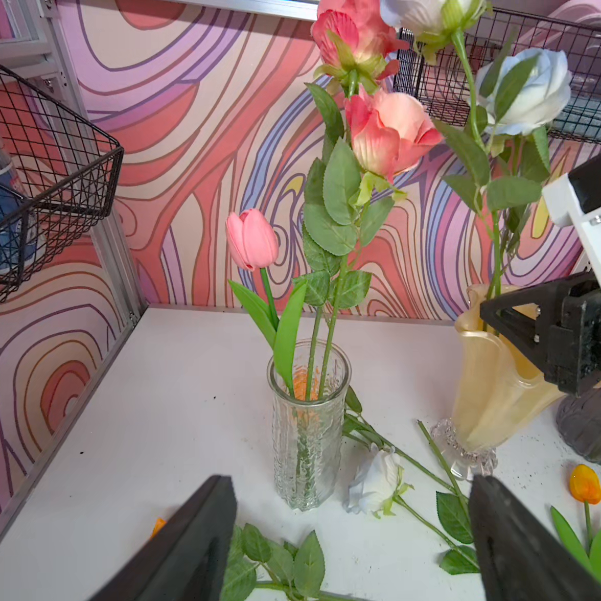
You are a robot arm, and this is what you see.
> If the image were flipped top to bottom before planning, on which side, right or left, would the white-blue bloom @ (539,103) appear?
Right.
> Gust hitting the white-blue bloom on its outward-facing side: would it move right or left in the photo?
Left.
